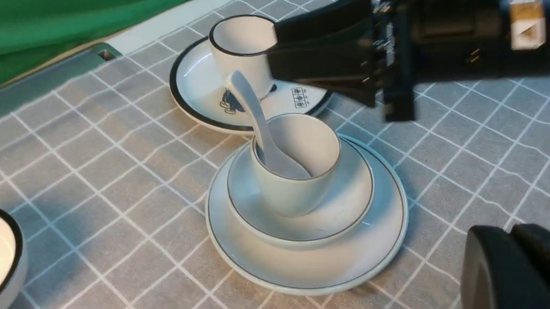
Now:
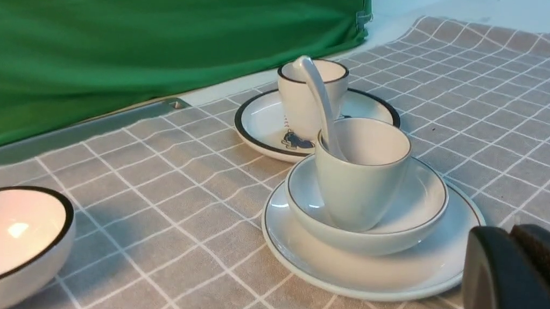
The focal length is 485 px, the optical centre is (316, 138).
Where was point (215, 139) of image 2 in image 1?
[151, 102]
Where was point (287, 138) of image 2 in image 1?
[226, 98]
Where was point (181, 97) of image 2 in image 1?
[109, 41]
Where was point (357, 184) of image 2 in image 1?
[292, 193]
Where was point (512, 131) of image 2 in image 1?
hidden
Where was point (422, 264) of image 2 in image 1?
[351, 248]
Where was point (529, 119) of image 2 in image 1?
hidden
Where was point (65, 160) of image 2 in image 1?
out of view
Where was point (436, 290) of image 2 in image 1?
[361, 281]
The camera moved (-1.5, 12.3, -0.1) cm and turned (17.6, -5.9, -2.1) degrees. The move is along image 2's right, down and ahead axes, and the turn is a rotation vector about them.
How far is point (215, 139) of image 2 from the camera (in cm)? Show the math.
Same point in image 1: (151, 102)
Lens distortion: small
With the camera's turn undone = (151, 102) rotated by (-17.6, 5.9, 2.1) degrees = (201, 247)
Parallax in y = 247 - 139 = 108 px
Pixels from centre = 247 - 138 = 109 px
Depth = (focal length * move down - pixels from centre * move ahead) / parallax = (485 * 12.3 - 109 * (-0.1)) / 108 = (5965.5 - (-10.9)) / 108 = 5976.4 / 108 = 55.3 cm
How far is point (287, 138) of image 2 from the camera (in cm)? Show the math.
Same point in image 1: (226, 98)
Lens distortion: small
With the camera's turn undone = (226, 98) rotated by (-17.6, 5.9, 2.1) degrees = (275, 246)
Parallax in y = 246 - 138 = 108 px
Pixels from centre = 246 - 138 = 108 px
Depth = (focal length * move down - pixels from centre * move ahead) / parallax = (485 * 12.3 - 108 * (-0.1)) / 108 = (5965.5 - (-10.8)) / 108 = 5976.3 / 108 = 55.3 cm
